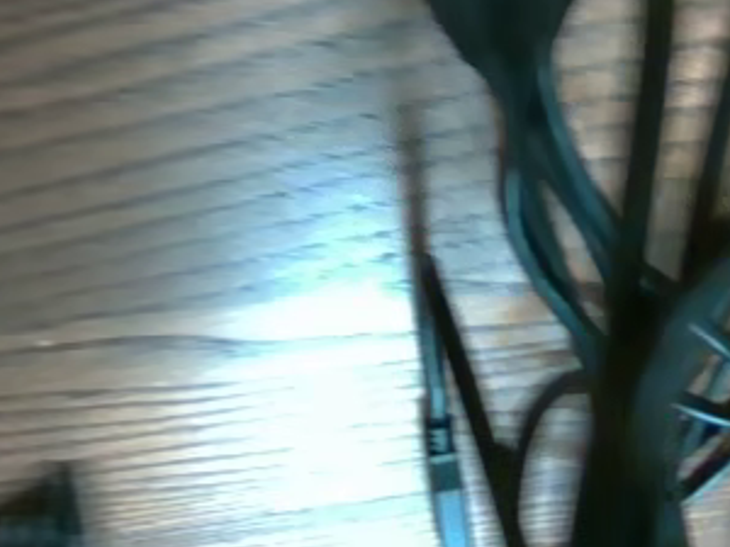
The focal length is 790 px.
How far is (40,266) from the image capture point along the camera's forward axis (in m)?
0.162

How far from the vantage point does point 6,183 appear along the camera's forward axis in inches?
5.90

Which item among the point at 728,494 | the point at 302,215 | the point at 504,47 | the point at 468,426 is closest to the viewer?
the point at 504,47

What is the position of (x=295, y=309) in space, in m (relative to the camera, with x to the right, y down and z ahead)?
(-0.015, 0.008, 0.175)

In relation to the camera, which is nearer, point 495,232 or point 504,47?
point 504,47

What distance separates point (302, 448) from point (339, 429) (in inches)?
0.43

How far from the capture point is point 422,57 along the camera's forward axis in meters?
0.141

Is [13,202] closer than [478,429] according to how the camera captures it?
Yes

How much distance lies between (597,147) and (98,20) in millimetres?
95

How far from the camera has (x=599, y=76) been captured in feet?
0.480

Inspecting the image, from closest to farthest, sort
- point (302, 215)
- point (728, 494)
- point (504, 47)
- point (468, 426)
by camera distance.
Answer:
point (504, 47), point (302, 215), point (468, 426), point (728, 494)

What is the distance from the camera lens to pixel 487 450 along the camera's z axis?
0.205m

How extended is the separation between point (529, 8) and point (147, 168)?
76 mm

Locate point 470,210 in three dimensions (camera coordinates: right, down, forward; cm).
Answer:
(2.2, -1.3, 16.3)

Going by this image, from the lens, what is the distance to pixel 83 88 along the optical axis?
14.0 centimetres

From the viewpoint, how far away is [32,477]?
0.654ft

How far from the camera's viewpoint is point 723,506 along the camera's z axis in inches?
9.47

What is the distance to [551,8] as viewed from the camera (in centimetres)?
13.6

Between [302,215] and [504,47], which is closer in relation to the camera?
[504,47]

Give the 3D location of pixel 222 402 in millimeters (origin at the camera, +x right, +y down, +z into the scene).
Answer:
(-33, 30, 190)

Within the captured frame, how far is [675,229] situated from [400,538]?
0.120m

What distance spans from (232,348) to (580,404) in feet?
0.295

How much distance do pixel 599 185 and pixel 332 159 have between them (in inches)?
2.22
